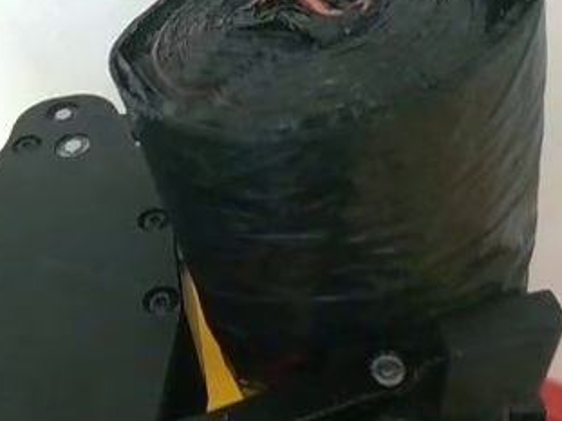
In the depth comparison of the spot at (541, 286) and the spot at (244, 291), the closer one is the spot at (244, 291).
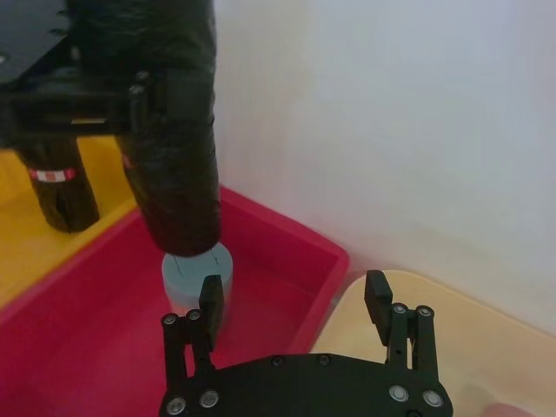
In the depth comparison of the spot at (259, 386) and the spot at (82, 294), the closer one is the spot at (259, 386).
